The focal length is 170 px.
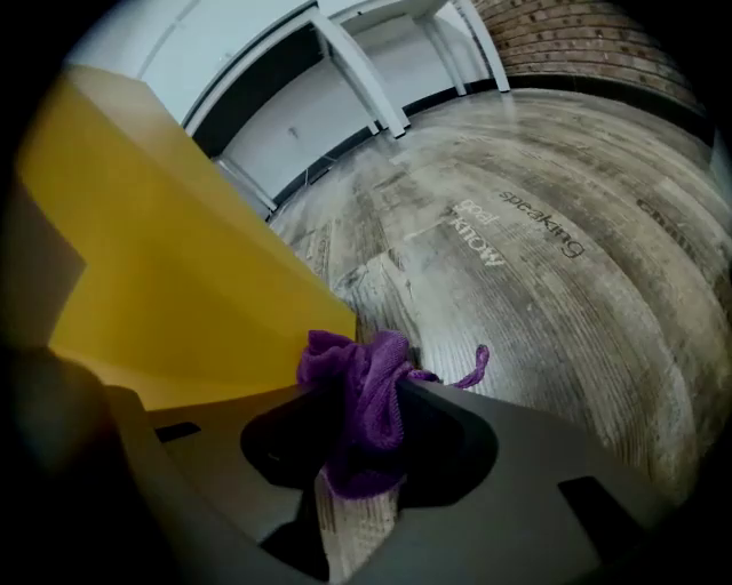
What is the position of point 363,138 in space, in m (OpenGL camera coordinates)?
(-0.058, 1.247, -1.099)

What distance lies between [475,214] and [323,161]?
151.1cm

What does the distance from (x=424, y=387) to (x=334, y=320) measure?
9.1cm

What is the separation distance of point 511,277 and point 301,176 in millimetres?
1678

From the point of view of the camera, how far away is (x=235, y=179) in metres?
1.074

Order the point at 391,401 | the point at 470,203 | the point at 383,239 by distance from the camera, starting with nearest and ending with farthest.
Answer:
1. the point at 391,401
2. the point at 470,203
3. the point at 383,239

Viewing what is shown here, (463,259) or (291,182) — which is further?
(291,182)

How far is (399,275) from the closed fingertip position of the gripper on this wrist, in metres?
0.116

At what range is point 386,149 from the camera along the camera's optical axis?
1.894 feet

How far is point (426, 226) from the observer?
20.6 centimetres

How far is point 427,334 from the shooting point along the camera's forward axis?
0.138 m

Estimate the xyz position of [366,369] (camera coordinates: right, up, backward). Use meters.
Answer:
(-0.002, -0.047, -0.103)

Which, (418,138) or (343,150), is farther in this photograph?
(343,150)

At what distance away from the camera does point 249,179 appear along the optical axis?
1163 mm

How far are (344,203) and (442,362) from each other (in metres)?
0.426

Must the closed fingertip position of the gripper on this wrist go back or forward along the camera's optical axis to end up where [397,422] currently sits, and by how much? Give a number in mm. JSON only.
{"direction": "back", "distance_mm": 21}

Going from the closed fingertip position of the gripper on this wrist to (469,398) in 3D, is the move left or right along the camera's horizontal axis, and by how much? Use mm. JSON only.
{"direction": "right", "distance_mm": 49}

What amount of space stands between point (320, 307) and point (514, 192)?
0.256 metres

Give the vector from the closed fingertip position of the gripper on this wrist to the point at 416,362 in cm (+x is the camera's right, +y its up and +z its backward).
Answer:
(4.4, -0.1, -2.4)

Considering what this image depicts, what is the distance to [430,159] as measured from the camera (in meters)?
0.316

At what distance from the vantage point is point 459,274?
0.148m

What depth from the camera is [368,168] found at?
509 mm

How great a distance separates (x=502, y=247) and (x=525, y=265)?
0.029m

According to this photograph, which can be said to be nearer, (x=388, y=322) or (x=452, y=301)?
(x=452, y=301)

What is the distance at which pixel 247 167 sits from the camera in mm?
1095

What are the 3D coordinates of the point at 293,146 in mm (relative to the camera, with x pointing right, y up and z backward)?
(-619, 1195, -1068)

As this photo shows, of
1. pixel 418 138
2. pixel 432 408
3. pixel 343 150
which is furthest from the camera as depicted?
pixel 343 150
